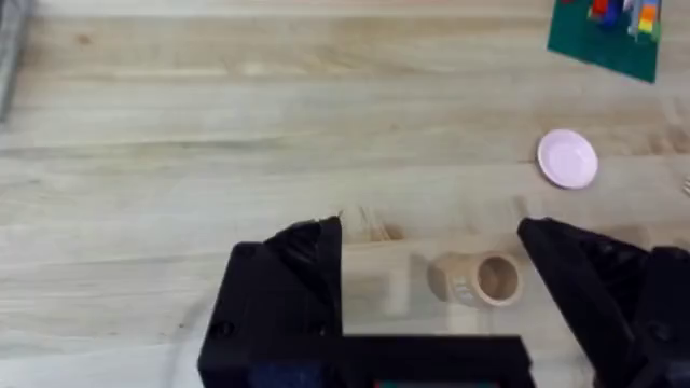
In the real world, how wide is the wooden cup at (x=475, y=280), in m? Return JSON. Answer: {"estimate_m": 0.057}
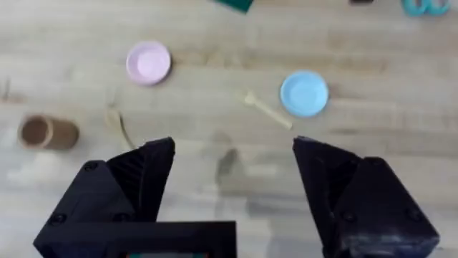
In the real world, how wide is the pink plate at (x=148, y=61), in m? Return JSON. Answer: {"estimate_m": 0.080}
